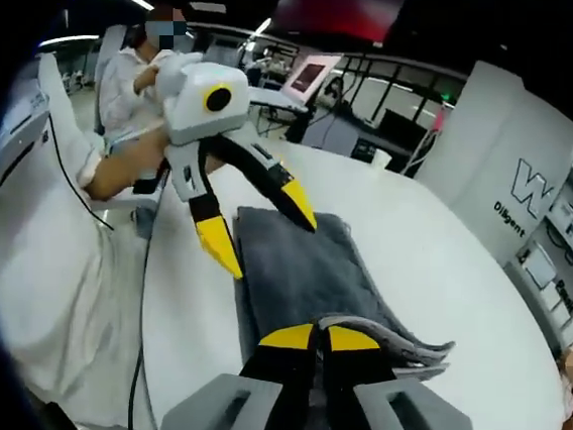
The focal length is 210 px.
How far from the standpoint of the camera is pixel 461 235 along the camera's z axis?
0.66 metres

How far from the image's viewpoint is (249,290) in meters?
0.22

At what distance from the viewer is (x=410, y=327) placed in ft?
0.81

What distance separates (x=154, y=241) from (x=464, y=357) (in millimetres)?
521

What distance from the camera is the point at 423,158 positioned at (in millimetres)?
2326

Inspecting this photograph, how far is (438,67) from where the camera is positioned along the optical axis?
2373 millimetres

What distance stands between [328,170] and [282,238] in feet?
1.29

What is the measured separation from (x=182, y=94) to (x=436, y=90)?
4.24 meters

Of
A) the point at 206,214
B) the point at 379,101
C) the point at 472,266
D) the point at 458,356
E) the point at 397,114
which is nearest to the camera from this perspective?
the point at 206,214

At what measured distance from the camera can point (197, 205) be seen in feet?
0.51

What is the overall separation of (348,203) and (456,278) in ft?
1.13

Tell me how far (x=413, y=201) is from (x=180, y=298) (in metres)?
0.80

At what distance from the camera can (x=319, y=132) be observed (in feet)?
8.63

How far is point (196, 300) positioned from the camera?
0.20 metres

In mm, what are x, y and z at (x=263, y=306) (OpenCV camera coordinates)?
(-25, 93, 204)

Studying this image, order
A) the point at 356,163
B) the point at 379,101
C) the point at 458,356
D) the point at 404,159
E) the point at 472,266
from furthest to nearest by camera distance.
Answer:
1. the point at 379,101
2. the point at 404,159
3. the point at 356,163
4. the point at 472,266
5. the point at 458,356

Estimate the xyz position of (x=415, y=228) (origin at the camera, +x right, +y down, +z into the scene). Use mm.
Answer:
(359, 35, 522)

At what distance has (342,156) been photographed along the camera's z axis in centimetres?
81.1

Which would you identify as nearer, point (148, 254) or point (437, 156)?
point (148, 254)

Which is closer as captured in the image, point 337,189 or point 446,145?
point 337,189

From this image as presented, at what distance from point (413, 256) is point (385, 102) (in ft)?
14.78

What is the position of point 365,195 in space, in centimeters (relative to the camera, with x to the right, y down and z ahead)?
(22.2, -5.8, 57.2)
